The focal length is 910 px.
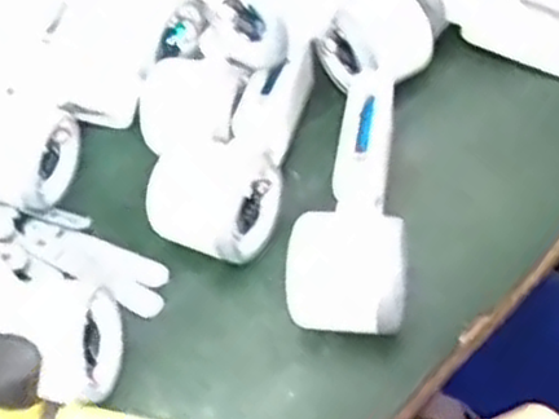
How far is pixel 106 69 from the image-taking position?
1.895 ft

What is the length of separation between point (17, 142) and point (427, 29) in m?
0.26

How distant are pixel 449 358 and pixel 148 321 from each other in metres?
0.16

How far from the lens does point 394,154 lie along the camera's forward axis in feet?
1.72

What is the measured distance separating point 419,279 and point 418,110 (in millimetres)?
128

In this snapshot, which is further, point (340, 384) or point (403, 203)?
point (403, 203)

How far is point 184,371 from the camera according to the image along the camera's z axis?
0.47 m

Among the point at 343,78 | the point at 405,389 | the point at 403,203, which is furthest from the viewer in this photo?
the point at 343,78

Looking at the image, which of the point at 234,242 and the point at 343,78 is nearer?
the point at 234,242

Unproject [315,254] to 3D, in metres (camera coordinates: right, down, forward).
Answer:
(0.018, 0.022, 0.448)

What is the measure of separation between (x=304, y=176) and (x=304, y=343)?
128mm

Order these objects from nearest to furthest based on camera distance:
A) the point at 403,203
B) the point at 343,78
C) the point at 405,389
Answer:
the point at 405,389 → the point at 403,203 → the point at 343,78

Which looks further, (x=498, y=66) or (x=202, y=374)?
(x=498, y=66)

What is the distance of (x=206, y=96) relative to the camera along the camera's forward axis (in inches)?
20.72

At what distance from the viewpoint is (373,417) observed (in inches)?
17.74

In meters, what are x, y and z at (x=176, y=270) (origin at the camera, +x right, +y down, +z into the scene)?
(-0.056, 0.034, 0.505)

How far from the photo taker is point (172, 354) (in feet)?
1.57

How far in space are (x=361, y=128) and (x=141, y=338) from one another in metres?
0.16

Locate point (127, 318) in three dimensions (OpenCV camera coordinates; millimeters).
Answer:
(-80, 58, 487)

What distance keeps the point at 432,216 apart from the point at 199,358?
153 millimetres

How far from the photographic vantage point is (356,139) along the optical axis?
495 mm

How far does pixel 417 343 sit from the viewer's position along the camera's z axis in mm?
460

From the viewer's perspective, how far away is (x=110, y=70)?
57.8cm
